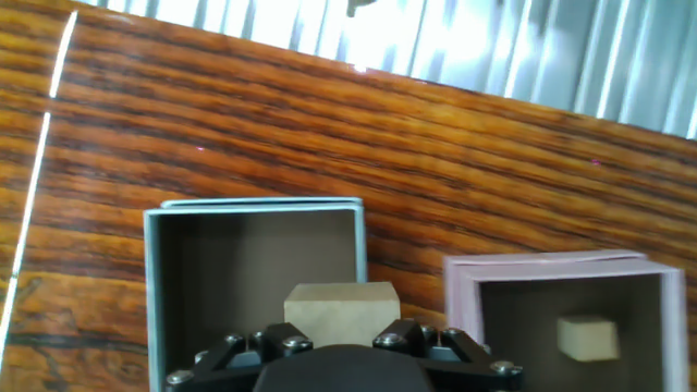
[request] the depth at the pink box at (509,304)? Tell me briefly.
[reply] Measured from the camera, the pink box at (509,304) is 395 mm away.
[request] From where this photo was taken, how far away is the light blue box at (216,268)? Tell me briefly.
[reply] The distance between the lens and the light blue box at (216,268) is 393 mm.
